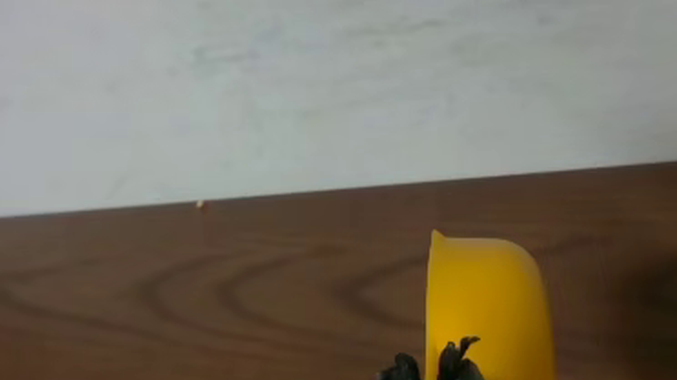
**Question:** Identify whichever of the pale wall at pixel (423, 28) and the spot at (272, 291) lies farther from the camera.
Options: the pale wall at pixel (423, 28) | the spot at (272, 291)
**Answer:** the spot at (272, 291)

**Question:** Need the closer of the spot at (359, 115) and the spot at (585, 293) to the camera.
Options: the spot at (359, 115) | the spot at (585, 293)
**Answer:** the spot at (585, 293)

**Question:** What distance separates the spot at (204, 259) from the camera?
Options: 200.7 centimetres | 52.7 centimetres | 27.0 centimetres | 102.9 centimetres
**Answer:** 52.7 centimetres

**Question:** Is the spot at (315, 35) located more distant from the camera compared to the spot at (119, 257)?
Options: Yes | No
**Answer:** No

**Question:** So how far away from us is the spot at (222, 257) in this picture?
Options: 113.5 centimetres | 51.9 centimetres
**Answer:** 51.9 centimetres

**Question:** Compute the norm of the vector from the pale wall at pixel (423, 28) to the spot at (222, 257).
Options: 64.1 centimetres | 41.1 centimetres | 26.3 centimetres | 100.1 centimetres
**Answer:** 26.3 centimetres

